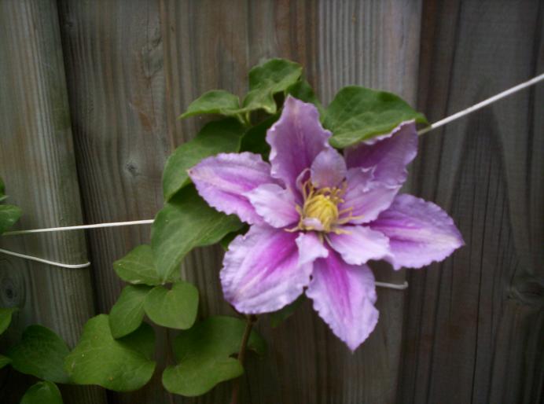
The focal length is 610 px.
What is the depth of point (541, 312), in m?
0.367
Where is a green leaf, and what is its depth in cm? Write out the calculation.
Pixel: (365, 115)
Edge pixels: (323, 121), (421, 114)
Size in the image = sqrt((421 - 323)**2 + (121 - 114)**2) = 98 px
Real size ~ 5.1 cm
Distance = focal length * real size / size in the image = 610 * 5.1 / 98 = 31.7 cm
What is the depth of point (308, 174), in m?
0.312
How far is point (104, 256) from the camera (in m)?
0.429
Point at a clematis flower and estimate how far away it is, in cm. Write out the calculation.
Pixel: (321, 219)
Edge pixels: (198, 191), (462, 243)
Size in the image = sqrt((462 - 198)**2 + (243 - 191)**2) = 269 px
Real size ~ 13.4 cm
Distance = focal length * real size / size in the image = 610 * 13.4 / 269 = 30.4 cm
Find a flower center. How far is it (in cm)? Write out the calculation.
Pixel: (321, 210)
Edge pixels: (306, 199), (336, 221)
Size in the image = sqrt((336 - 306)**2 + (221 - 199)**2) = 37 px
Real size ~ 1.8 cm
Distance = focal length * real size / size in the image = 610 * 1.8 / 37 = 29.7 cm
